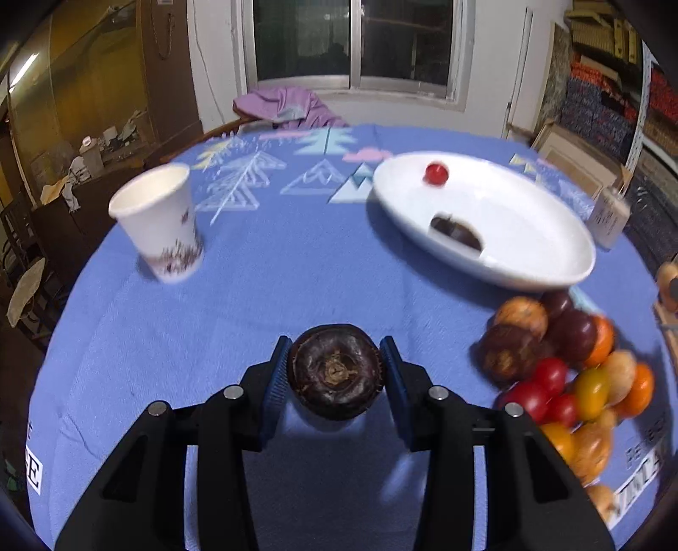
Query: Figure out whether point (281,210) or point (129,206) is nearer the camera.
Result: point (129,206)
Query: Say which is nearer to the lens: point (337,398) or point (228,204).
Result: point (337,398)
Query: What's the camera's distance to point (467,113)? A rough figure will do.
Result: approximately 106 cm
Query: How far into the scene is point (547,201), counting from the camera? A rough figure will do.
Result: approximately 25 cm
Query: Roughly how far is point (337,398) from point (139,116) in the actual scene? A rough figure will do.
Result: approximately 121 cm
